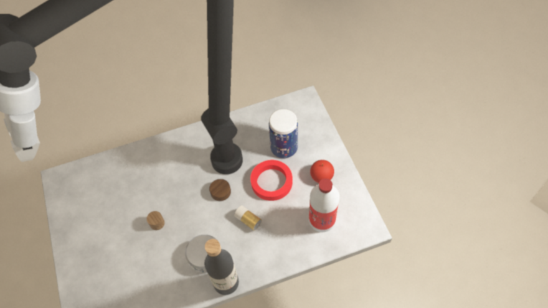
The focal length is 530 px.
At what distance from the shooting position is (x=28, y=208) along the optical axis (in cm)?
206.5

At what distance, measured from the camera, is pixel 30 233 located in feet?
6.594

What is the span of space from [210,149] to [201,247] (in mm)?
294

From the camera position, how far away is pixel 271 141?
4.409ft

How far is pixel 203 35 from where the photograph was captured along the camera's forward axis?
2.504m

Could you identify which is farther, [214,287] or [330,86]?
[330,86]

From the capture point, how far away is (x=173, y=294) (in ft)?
3.987

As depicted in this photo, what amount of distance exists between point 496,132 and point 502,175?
19.8 centimetres

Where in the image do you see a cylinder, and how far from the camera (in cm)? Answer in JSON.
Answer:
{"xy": [220, 190], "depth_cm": 132.3}

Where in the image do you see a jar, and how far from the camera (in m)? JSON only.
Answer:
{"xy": [283, 133], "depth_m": 1.288}

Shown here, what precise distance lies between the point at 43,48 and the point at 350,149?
5.015 ft

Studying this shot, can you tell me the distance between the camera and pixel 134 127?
224.3 cm

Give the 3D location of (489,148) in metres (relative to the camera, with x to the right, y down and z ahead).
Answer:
(0.867, -0.023, 2.125)

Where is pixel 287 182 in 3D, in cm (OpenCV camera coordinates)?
(3.4, 7.1, 132.8)

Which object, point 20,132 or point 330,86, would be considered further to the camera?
point 330,86

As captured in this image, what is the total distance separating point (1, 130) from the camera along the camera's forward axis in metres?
2.261

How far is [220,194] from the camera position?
1317mm

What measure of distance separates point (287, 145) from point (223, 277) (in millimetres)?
386

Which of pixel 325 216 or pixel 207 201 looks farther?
pixel 207 201

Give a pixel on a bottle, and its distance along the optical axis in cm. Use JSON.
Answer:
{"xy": [220, 268], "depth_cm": 107.8}
